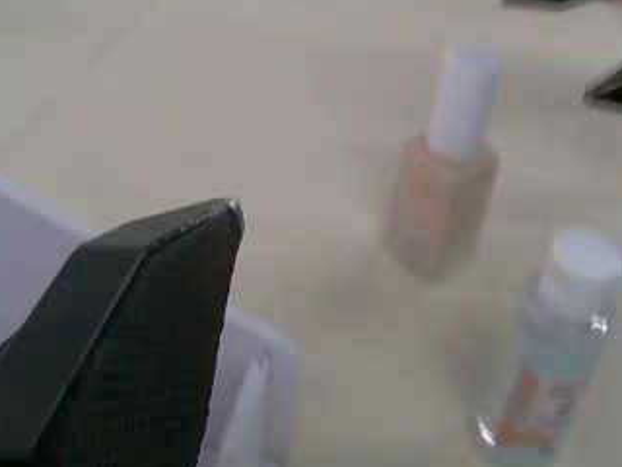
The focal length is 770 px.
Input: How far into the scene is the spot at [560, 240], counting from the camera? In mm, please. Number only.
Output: 248
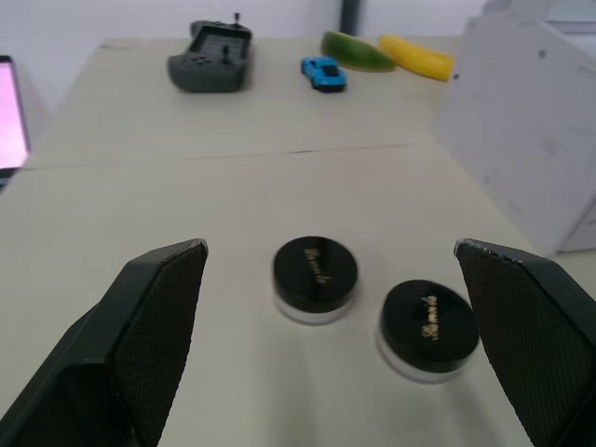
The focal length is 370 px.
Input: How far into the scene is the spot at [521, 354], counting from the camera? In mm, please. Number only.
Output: 73
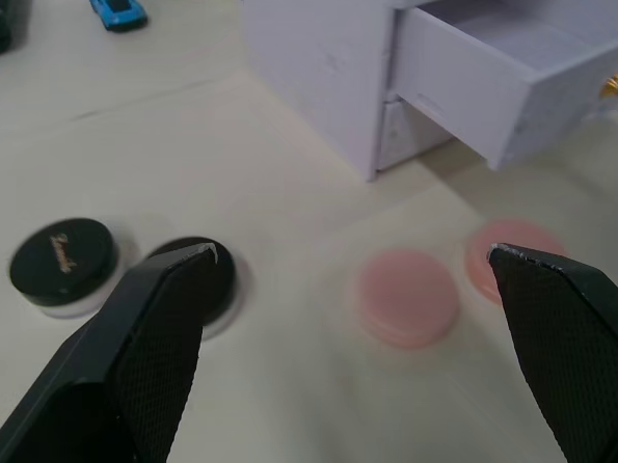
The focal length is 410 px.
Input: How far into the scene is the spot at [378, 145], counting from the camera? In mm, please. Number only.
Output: 277
